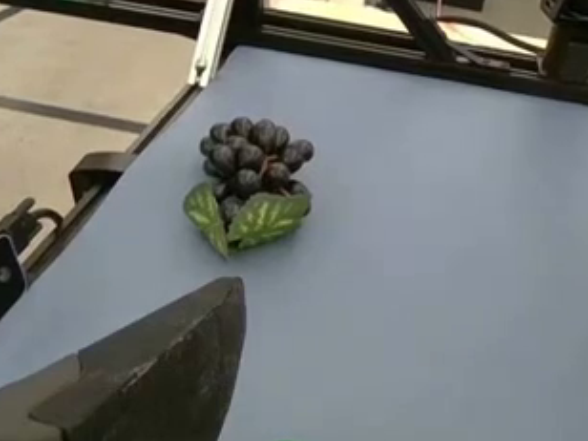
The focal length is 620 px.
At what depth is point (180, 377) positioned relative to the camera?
84 millimetres

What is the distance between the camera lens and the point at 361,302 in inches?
15.04

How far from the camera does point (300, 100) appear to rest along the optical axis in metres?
0.587

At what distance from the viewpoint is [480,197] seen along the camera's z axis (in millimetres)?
477

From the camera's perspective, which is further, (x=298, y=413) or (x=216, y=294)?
(x=298, y=413)

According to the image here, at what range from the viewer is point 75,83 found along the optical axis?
2.386 meters

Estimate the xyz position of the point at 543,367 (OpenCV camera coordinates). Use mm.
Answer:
(145, 86, 345)

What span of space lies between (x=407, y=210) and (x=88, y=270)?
0.220 meters

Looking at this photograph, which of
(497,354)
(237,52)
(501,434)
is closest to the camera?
(501,434)

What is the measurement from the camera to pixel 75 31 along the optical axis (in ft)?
9.065

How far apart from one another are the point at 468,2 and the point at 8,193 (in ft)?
8.283

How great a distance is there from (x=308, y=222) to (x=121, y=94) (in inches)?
80.70

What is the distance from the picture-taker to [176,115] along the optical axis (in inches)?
21.91

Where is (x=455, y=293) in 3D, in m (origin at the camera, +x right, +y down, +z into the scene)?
(0.105, 0.047, 0.390)

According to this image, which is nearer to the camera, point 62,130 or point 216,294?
point 216,294

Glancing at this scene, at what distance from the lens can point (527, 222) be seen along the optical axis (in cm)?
45.5

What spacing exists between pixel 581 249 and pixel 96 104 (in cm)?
209.5

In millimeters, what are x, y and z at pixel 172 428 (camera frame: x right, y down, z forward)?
(-15, 26, 83)

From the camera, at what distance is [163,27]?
0.711 meters

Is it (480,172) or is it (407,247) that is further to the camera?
(480,172)

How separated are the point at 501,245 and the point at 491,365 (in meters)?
0.113

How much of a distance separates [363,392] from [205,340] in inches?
10.09

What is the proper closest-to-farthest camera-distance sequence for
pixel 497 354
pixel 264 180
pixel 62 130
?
pixel 497 354 < pixel 264 180 < pixel 62 130
